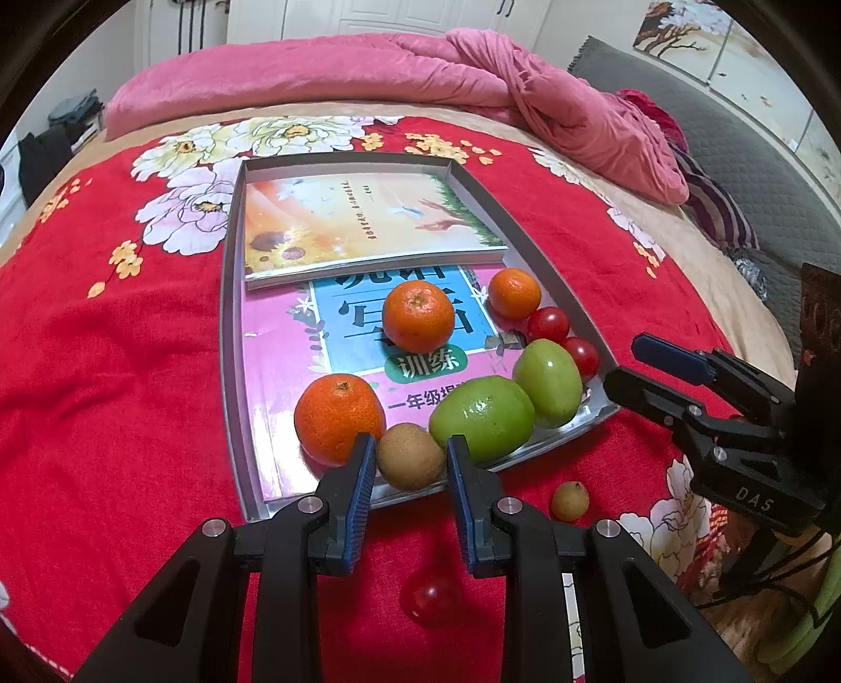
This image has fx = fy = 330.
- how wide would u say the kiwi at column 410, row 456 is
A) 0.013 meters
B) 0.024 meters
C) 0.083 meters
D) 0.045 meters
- B
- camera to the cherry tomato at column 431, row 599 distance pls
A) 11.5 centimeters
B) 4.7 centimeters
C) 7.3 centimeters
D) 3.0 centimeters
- A
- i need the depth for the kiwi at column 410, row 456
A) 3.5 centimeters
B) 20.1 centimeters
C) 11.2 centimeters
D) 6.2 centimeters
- C
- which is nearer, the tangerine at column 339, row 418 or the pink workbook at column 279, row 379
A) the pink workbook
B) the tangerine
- B
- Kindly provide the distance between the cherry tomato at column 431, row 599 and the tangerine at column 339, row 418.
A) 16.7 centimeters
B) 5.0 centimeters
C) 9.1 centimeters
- C
